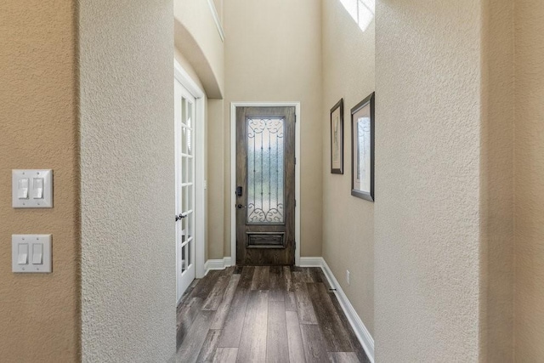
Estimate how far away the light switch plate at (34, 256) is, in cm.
85.1
